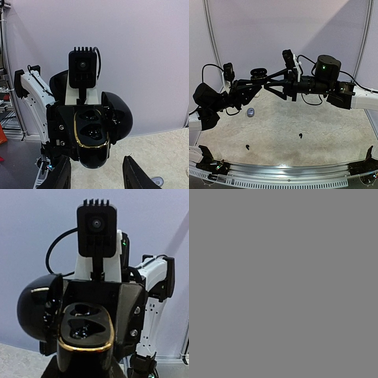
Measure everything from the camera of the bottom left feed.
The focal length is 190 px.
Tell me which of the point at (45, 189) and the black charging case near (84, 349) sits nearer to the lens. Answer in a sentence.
The black charging case near (84, 349) sits closer.
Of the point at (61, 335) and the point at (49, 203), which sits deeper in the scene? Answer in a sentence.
The point at (49, 203) is farther.
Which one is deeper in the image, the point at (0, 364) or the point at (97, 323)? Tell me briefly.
Looks like the point at (0, 364).
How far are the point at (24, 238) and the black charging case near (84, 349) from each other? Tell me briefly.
Roughly 82.6 centimeters.
